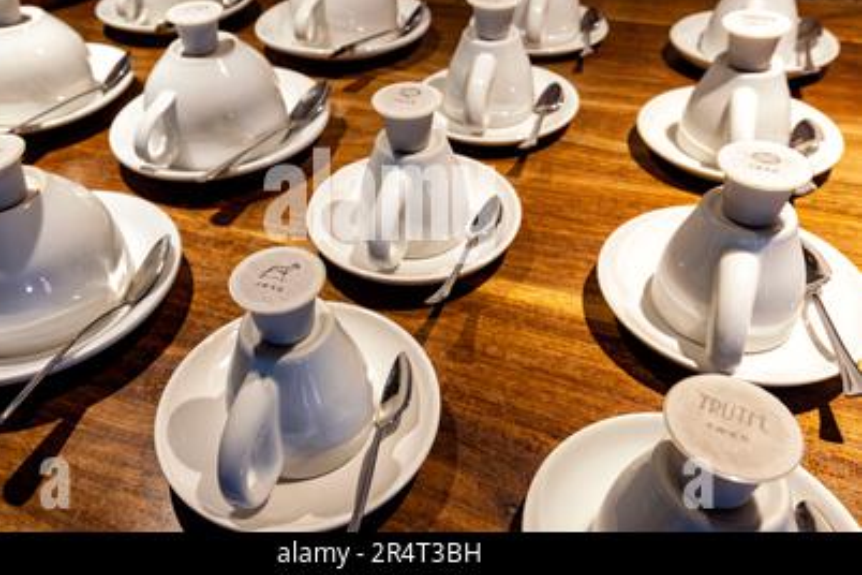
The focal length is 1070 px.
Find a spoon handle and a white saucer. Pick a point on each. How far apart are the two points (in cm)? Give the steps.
Spoon handle: pixel (54, 363), depth: about 52.3 cm
White saucer: pixel (290, 498), depth: about 46.9 cm
Offset in the image plane: about 13.1 cm
Depth offset = 52.3 - 46.9 = 5.4 cm
Distance = sqrt(offset in the image plane^2 + depth offset^2) = sqrt(13.1^2 + 5.4^2) = 14.2 cm
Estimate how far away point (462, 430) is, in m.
0.513
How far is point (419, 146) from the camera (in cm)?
58.4
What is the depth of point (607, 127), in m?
0.744
